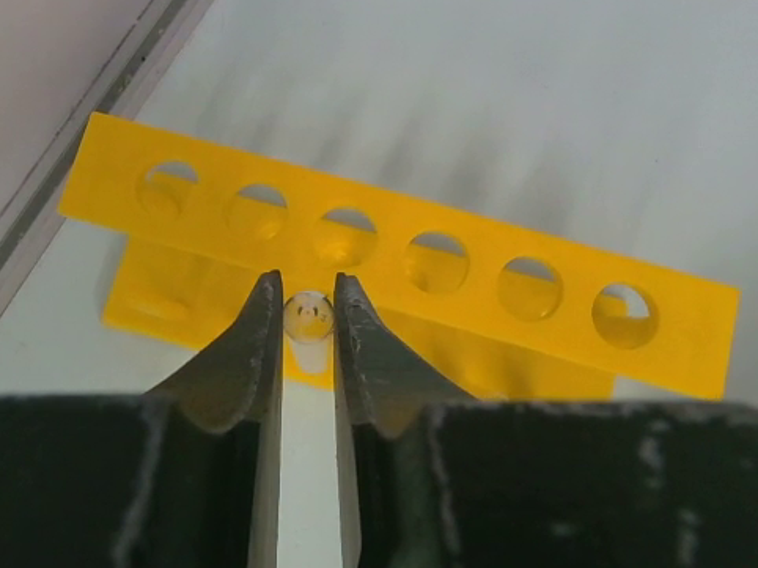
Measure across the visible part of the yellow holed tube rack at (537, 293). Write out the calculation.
Real size ≈ 22.2 cm
Opposite edges: (61, 207), (722, 383)
Apparent size = √((722 - 61)² + (383 - 207)²) = 684 px
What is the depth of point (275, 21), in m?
0.318
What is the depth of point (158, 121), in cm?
30.8
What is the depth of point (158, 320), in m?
0.277
